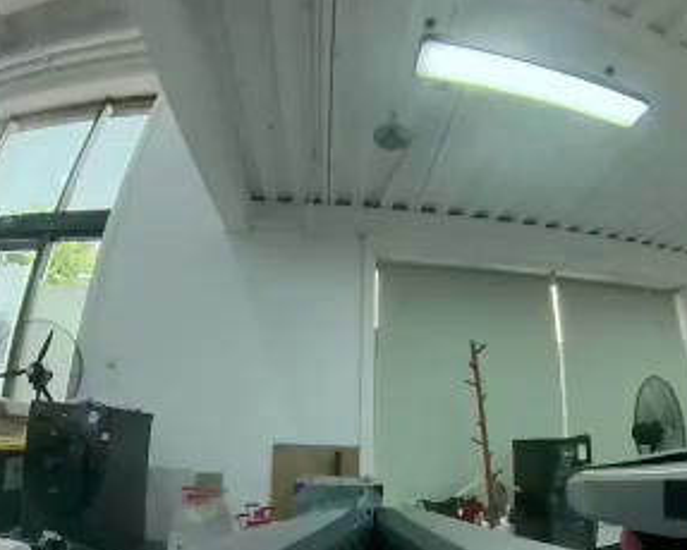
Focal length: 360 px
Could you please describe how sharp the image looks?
The image is rather soft and low in resolution, with fine details blurred.
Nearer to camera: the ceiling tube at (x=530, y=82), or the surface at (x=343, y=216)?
The ceiling tube at (x=530, y=82).
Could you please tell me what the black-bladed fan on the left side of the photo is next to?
A window and a black boxy machine
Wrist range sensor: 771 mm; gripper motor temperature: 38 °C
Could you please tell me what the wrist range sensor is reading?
The wrist range sensor is reading 771 mm.
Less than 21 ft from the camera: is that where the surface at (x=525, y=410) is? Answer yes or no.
Yes.
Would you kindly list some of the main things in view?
Ceiling light, windows, blinds, two fans, coat rack, black machine
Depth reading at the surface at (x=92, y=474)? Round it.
5 ft.
